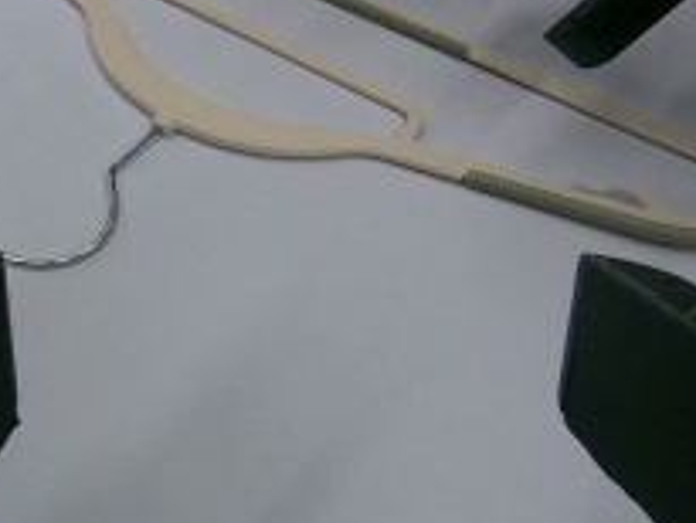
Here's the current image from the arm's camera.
depth of point (310, 385) = 0.21 meters
nearer item, point (449, 368) vs point (667, 246) = point (449, 368)
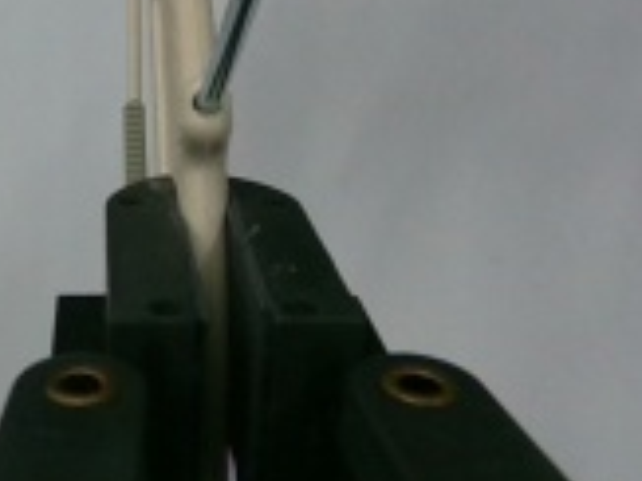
depth of point (72, 222) = 0.31 meters
nearer item, point (191, 412) vs point (5, 222) = point (191, 412)
